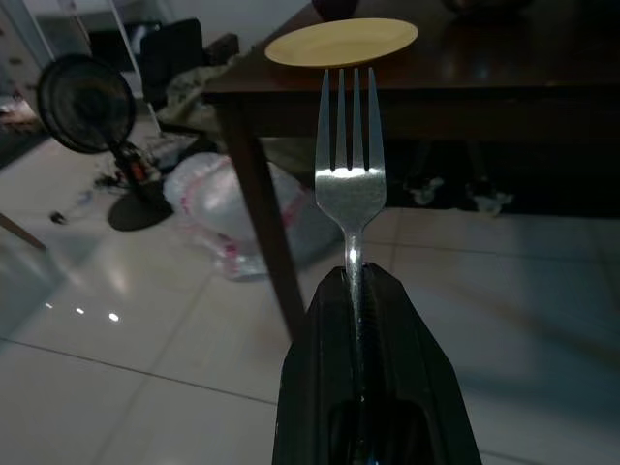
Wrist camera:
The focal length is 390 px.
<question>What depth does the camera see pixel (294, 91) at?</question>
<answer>45.9 cm</answer>
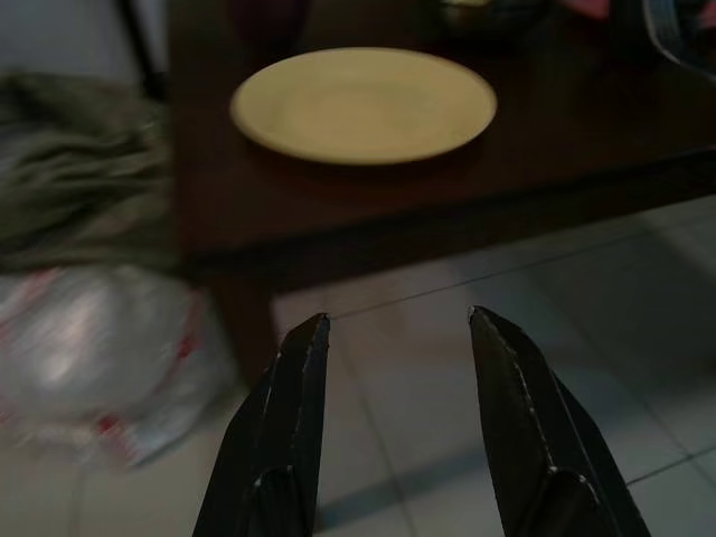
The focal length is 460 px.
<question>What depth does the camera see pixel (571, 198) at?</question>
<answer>32.4 cm</answer>
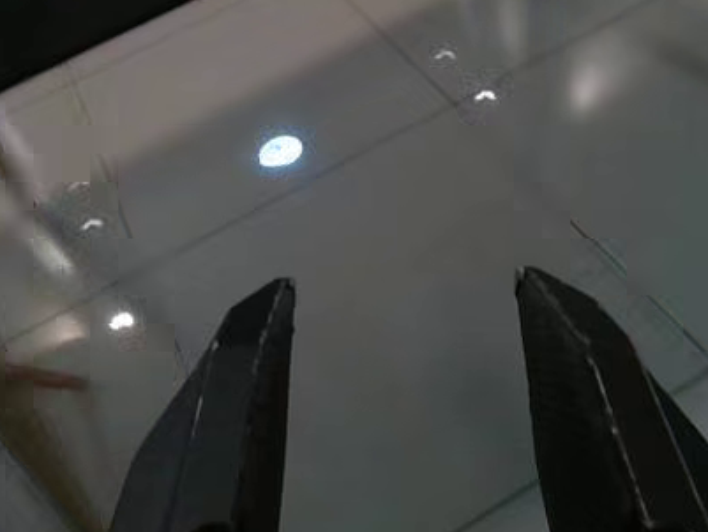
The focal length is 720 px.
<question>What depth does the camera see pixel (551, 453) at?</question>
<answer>9.2 cm</answer>
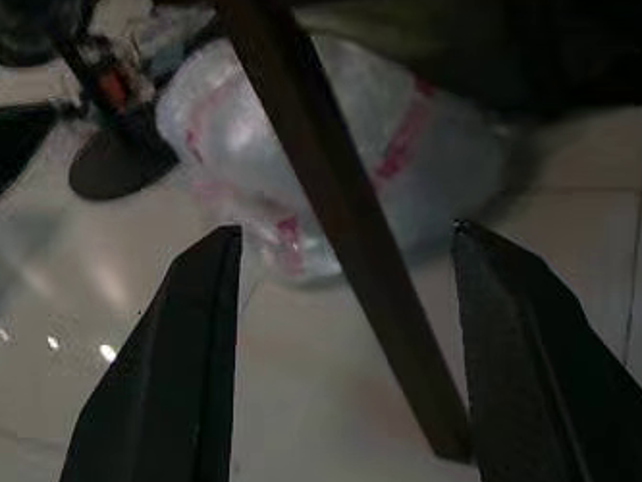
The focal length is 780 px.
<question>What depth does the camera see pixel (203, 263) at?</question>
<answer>9.9 cm</answer>
